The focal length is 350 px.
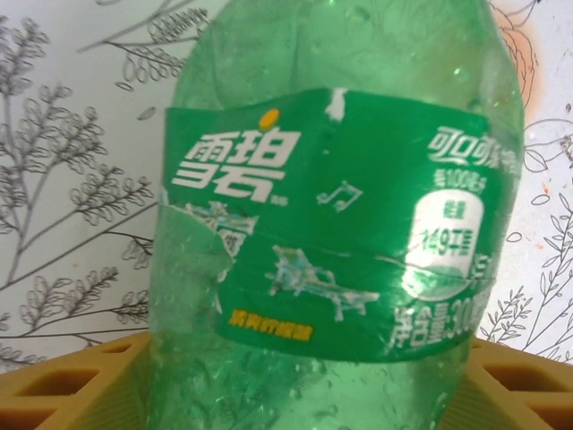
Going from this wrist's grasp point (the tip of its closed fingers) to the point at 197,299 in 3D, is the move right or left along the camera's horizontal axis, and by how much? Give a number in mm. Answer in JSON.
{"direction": "left", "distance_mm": 17}

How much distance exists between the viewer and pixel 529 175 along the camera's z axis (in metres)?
0.117

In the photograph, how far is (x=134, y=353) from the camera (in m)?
0.077

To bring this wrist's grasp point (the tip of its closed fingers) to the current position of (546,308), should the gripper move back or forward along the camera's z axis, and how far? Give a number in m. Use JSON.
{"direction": "forward", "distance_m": 0.037}

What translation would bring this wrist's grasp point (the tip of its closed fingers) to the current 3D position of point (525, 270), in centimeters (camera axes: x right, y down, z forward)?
(8.5, -1.5, 3.1)

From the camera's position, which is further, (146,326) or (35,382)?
(146,326)

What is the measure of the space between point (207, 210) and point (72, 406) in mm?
39

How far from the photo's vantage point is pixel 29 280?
90 millimetres

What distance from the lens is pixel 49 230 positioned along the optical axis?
88 millimetres

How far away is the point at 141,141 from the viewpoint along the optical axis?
8.9cm

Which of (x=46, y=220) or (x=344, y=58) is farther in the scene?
(x=46, y=220)

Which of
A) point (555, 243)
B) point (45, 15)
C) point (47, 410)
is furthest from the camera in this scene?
point (555, 243)

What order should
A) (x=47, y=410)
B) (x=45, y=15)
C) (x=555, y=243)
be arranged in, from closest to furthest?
(x=47, y=410)
(x=45, y=15)
(x=555, y=243)

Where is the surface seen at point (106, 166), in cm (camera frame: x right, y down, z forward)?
(-4.4, -1.2, 8.8)

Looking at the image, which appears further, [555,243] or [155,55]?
[555,243]

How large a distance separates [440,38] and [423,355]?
0.055 m

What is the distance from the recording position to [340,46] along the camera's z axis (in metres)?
0.061

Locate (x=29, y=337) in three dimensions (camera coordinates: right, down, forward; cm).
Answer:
(-6.7, 3.2, 9.2)

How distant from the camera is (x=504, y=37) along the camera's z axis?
0.345 ft

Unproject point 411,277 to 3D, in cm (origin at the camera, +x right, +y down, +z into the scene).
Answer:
(2.0, 1.0, 5.5)

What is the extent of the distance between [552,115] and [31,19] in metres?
0.150

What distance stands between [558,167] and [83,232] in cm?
14.9

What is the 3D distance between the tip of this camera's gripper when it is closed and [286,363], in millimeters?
39

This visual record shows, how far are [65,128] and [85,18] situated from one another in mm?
26

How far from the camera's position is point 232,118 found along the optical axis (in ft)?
0.209

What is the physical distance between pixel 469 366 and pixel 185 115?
2.95 inches

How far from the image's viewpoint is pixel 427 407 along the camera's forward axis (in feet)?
0.205
